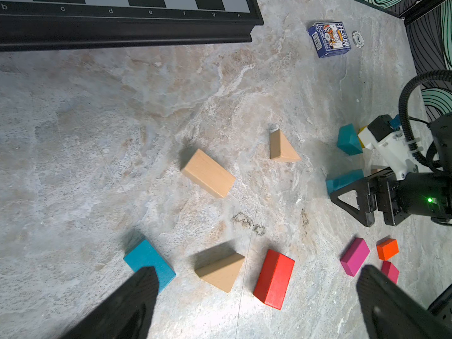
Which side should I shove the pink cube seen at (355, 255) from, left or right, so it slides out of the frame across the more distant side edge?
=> Right.
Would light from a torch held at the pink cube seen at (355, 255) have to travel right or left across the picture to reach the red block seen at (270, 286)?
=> Left.
